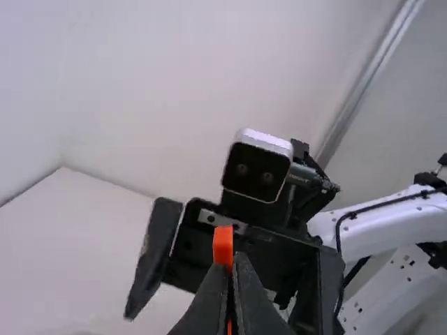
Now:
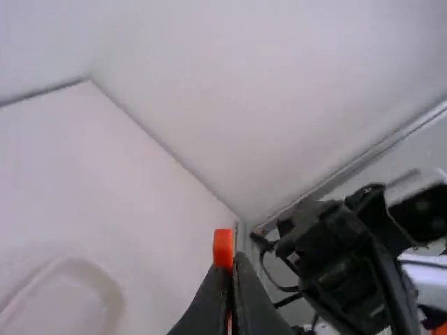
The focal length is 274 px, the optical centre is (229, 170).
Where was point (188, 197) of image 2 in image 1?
hidden
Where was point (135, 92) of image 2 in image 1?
[106, 159]
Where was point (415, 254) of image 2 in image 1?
[388, 194]
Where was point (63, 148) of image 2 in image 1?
[48, 234]
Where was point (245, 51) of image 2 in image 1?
[183, 81]
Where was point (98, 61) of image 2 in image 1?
[64, 146]
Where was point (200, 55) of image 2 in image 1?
[146, 101]
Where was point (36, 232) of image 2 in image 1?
[31, 323]
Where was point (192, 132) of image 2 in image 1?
[171, 172]
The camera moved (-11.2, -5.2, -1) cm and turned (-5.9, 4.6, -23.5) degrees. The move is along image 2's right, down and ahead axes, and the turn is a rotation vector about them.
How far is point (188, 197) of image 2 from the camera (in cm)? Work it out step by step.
In image 1: hidden, so can't triangulate
Depth by eye: about 86.7 cm
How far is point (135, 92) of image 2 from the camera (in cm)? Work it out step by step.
In image 1: (106, 159)
Lens distortion: small
Without the rotation = (106, 159) rotated by (5.9, -4.6, 23.5) degrees = (98, 74)
Shift in x = 98 - 135 = -37 px
Pixels from centre = 98 - 229 = -131 px
Depth = (focal length * move right - pixels from centre * move ahead) / shift = (274 * (-11.2) - (-131) * (-1)) / (-37) = (-3068.8 - 131) / (-37) = -3199.8 / (-37) = 86.5 cm
